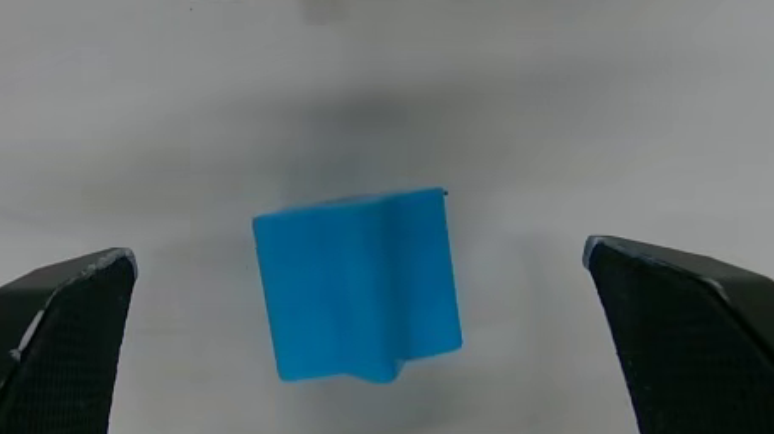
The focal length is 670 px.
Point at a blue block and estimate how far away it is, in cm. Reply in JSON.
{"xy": [357, 270], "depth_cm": 10.5}
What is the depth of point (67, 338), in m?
0.075
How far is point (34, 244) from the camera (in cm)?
12.3
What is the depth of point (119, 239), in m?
0.124
